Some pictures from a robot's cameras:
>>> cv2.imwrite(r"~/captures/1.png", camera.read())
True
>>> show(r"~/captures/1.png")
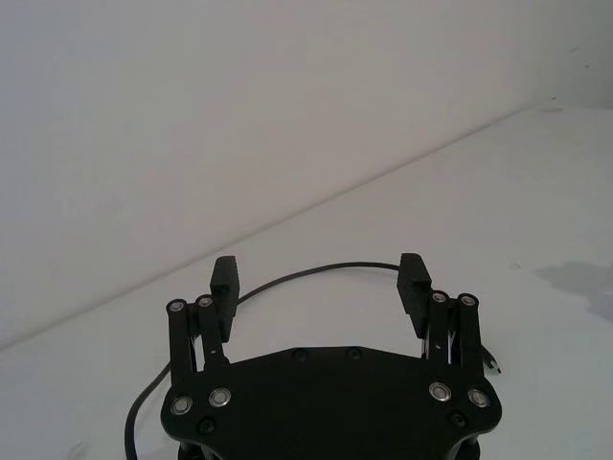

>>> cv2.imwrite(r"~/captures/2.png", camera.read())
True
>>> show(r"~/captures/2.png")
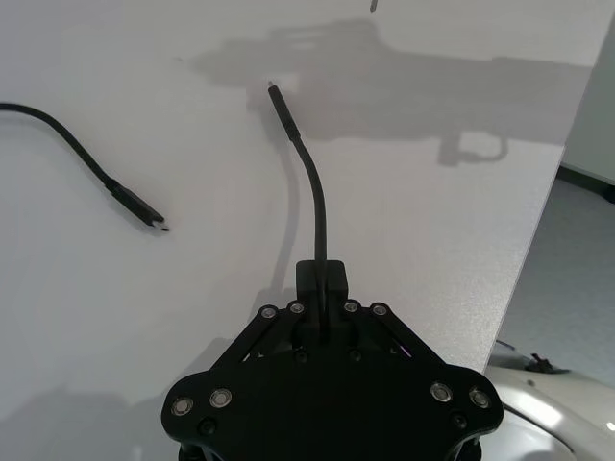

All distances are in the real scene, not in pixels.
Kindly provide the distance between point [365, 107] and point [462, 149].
2.7 inches.
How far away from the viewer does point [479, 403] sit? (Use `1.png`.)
3.9 inches.
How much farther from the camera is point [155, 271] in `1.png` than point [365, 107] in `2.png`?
6.5 inches.
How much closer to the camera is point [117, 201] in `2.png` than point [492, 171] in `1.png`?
12.3 inches.
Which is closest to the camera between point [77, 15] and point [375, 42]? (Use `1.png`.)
Point [77, 15].
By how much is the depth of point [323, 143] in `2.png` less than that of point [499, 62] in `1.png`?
14.8 inches.
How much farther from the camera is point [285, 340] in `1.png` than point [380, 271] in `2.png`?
3.5 inches.
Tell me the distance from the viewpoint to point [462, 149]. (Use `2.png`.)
9.8 inches.
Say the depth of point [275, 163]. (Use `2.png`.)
8.8 inches.
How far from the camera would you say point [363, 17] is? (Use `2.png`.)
11.7 inches.
